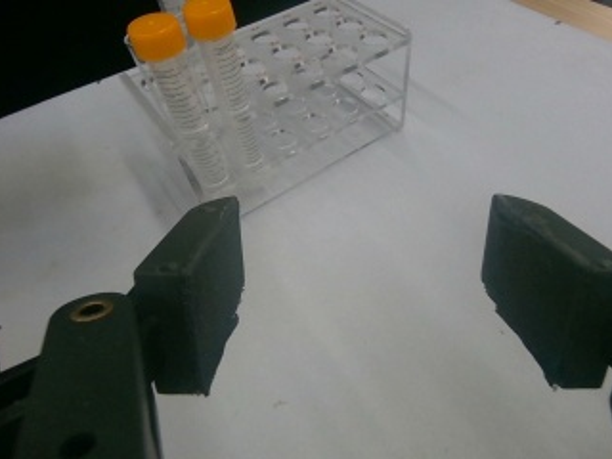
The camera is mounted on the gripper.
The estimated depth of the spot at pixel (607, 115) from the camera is 28.3 centimetres.
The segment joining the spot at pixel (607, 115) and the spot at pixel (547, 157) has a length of 6.8 centimetres.
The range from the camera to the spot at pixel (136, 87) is 23.5 centimetres.
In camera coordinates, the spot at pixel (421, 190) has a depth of 26.0 centimetres.
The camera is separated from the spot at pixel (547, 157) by 26.5 centimetres.
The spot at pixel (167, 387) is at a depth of 7.7 centimetres.
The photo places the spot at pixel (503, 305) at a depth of 9.1 centimetres.
